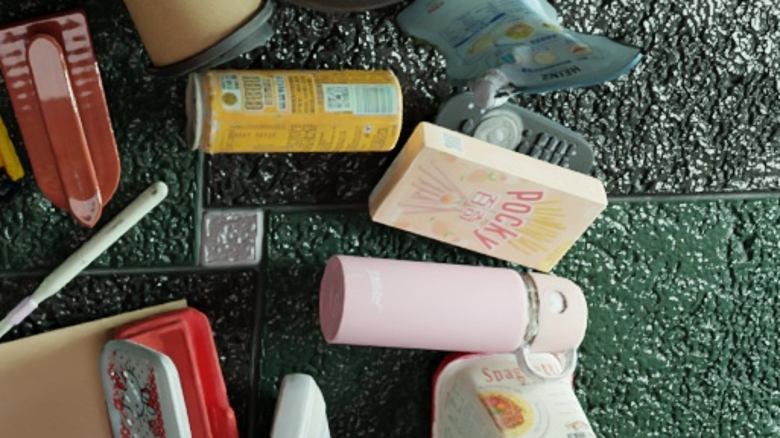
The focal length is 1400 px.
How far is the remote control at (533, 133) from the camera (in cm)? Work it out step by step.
Edge pixels: (441, 104), (594, 156)
True size across the line of sight ≈ 12.1 cm
Apparent size = √((594 − 441)² + (156 − 104)²) = 162 px
Depth = focal length × true size ÷ apparent size = 1400 × 12.1 ÷ 162 = 104.6 cm
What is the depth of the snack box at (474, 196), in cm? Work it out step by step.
Edge pixels: (388, 168), (584, 232)
True size across the line of sight ≈ 15.3 cm
Apparent size = √((584 − 388)² + (232 − 168)²) = 206 px
Depth = focal length × true size ÷ apparent size = 1400 × 15.3 ÷ 206 = 104.0 cm
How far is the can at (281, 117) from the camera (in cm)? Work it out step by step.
Edge pixels: (187, 112), (402, 110)
True size across the line of sight ≈ 15.0 cm
Apparent size = √((402 − 187)² + (112 − 110)²) = 215 px
Depth = focal length × true size ÷ apparent size = 1400 × 15.0 ÷ 215 = 97.7 cm
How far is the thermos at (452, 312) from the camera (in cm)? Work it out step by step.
Edge pixels: (318, 297), (588, 319)
True size across the line of sight ≈ 20.4 cm
Apparent size = √((588 − 318)² + (319 − 297)²) = 271 px
Depth = focal length × true size ÷ apparent size = 1400 × 20.4 ÷ 271 = 105.4 cm
